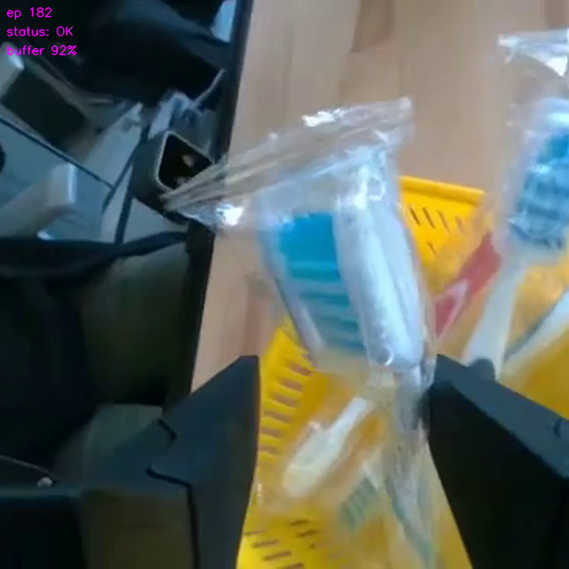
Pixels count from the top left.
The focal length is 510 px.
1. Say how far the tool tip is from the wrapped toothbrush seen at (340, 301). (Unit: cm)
I estimate 1.7 cm.
